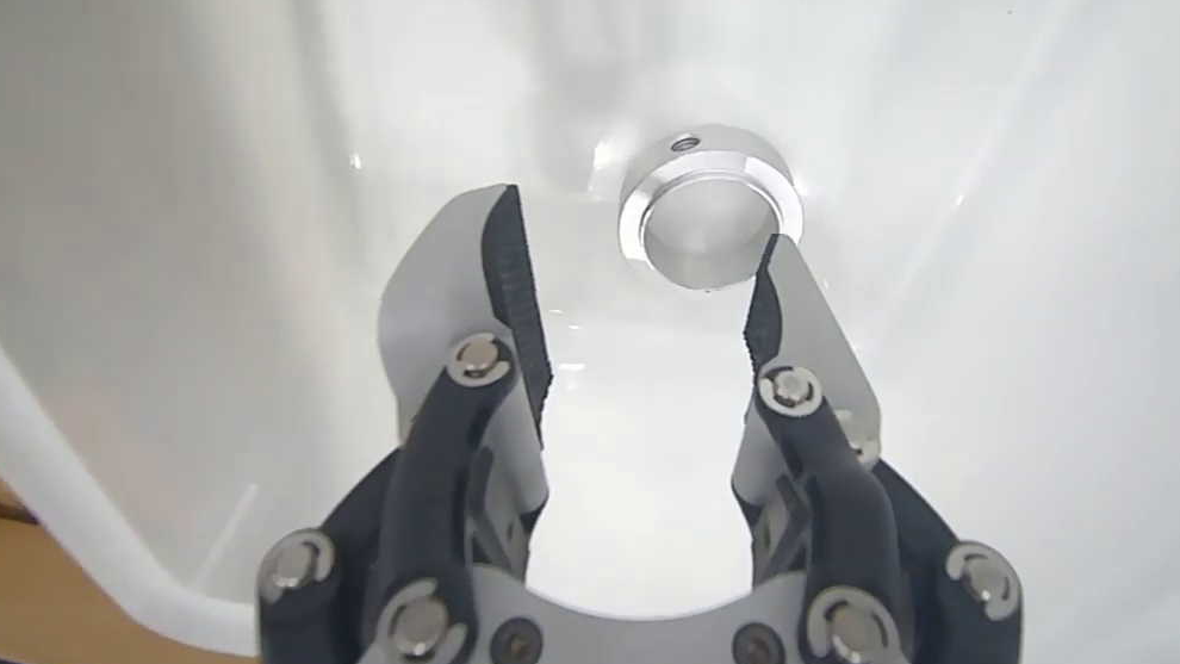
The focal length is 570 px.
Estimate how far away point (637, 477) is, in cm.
24.5
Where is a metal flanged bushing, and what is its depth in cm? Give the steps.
Position in the image: (709, 192)
Edge pixels: (619, 234), (791, 182)
Size in pixels = √((791 − 619)² + (234 − 182)²) = 180 px
Physical size ≈ 4.8 cm
Depth = focal length × physical size / size in pixels = 570 × 4.8 / 180 = 15.2 cm
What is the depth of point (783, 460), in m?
0.081
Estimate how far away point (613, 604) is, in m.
0.327
